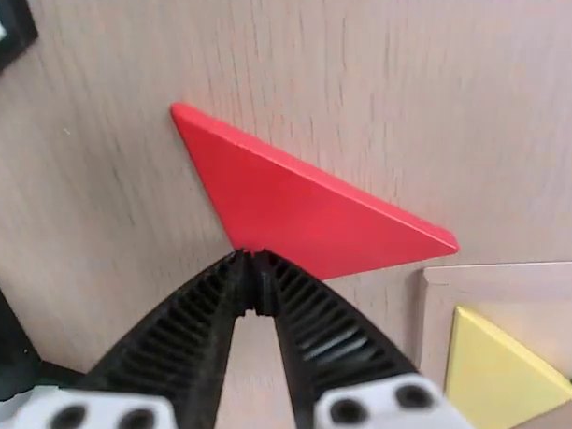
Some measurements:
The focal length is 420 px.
What's the camera's distance to the red triangle at pixel 296,207? (Unit: centimeters) Tell me briefly.
Estimated at 13.2 centimeters.
Camera-to-spot at 481,25 range? (Unit: centimeters) Tell me briefly.
Approximately 10.6 centimeters.
The red triangle at pixel 296,207 is how far from the spot at 428,339? (Unit: centimeters) Tell me briefly.
Around 7.6 centimeters.
From the camera, how far is the spot at 330,366? (Unit: centimeters) Tell me briefly.
About 8.6 centimeters from the camera.
Depth reading at the spot at 255,88? (Unit: centimeters) Answer in a sentence.
I'd say 11.7 centimeters.
What depth would a depth sensor at the camera report for the spot at 253,160? (Unit: centimeters) Answer in a sentence.
I'd say 12.3 centimeters.
What's the camera's distance to the spot at 353,122? (Unit: centimeters) Tell me briefly.
Roughly 12.1 centimeters.
